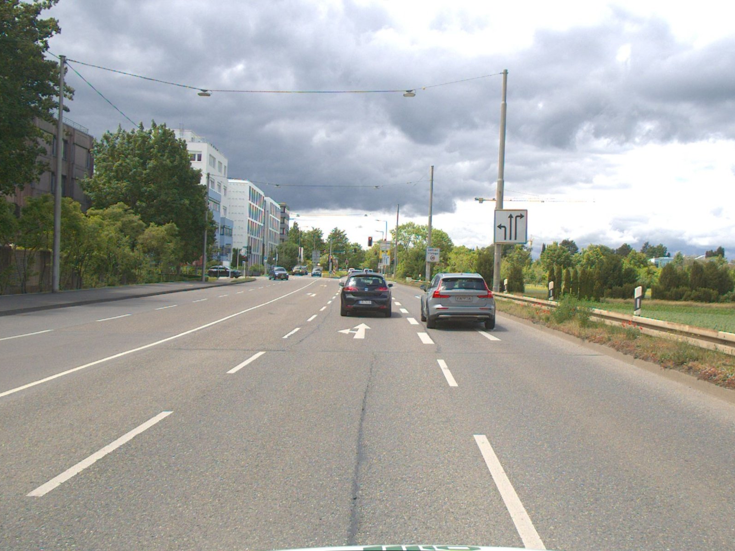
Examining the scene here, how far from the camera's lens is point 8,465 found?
229 inches

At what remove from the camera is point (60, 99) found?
32888 millimetres

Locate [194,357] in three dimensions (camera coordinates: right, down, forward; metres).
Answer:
(-2.99, 1.34, 12.89)

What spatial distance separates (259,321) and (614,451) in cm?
1633

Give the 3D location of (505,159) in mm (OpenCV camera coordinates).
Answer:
(6333, -5065, 33884)

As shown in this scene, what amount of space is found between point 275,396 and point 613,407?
13.1 ft

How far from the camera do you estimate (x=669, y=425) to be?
7561 millimetres

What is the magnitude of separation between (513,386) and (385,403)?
89.6 inches

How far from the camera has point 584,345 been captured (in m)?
15.9

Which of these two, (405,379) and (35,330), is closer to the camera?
(405,379)

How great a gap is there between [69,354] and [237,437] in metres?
7.44

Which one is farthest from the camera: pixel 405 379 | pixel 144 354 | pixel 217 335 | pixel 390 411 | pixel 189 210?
pixel 189 210

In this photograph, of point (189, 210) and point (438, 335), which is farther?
point (189, 210)

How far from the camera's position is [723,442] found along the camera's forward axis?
6755 mm

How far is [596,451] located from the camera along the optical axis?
6.31 m

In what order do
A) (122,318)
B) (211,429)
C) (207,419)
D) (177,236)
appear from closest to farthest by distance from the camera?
(211,429) → (207,419) → (122,318) → (177,236)

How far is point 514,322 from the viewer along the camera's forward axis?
909 inches

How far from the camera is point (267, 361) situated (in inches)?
491

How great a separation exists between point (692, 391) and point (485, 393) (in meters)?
2.78

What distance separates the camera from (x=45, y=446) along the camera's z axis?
21.4ft

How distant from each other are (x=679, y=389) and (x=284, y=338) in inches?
361

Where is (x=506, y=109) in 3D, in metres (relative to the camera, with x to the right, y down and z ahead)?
(6.35, -7.24, 33.83)

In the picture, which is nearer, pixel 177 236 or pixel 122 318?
pixel 122 318
